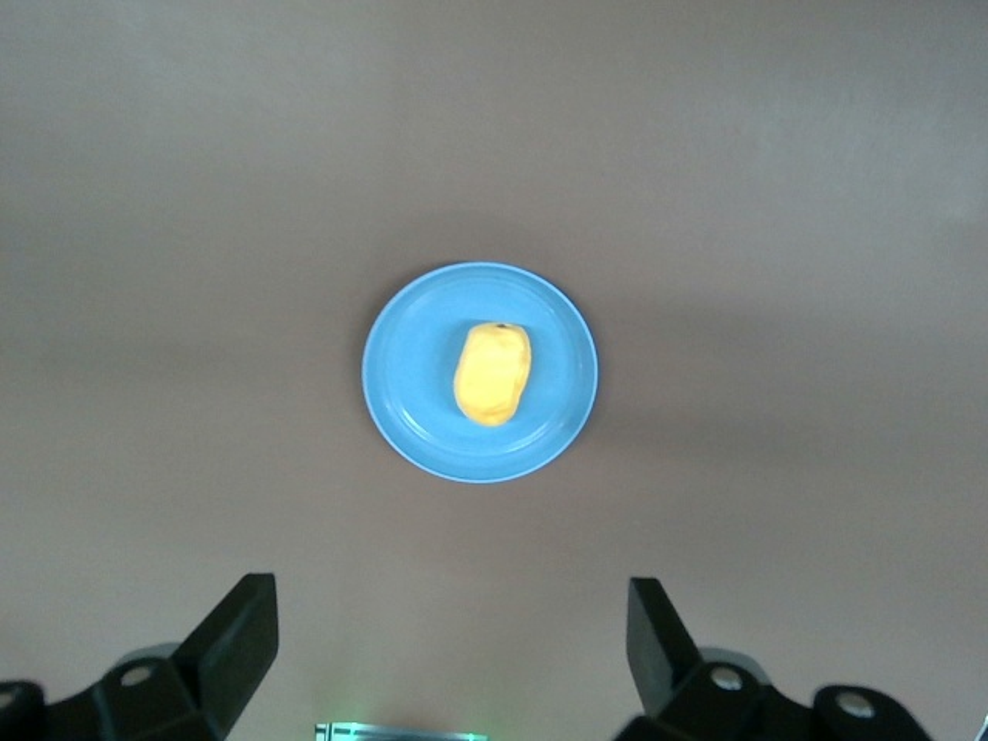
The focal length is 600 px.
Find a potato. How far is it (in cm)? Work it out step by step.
Position in the image: (496, 358)
Opposite edges: (478, 421), (506, 325)
Size in the image = √((506 - 478)² + (421 - 325)²) = 100 px
Physical size ≈ 8.2 cm
Distance from the camera = focal length · physical size / size in the image = 600 · 8.2 / 100 = 49.2 cm
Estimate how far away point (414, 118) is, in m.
0.455
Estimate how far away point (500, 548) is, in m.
0.588
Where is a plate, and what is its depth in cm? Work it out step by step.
Position in the image: (417, 338)
Opposite edges: (363, 372), (596, 372)
Size in the image = 596 - 363 = 233 px
Physical size ≈ 19.7 cm
Distance from the camera = focal length · physical size / size in the image = 600 · 19.7 / 233 = 50.7 cm
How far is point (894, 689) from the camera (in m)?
0.666
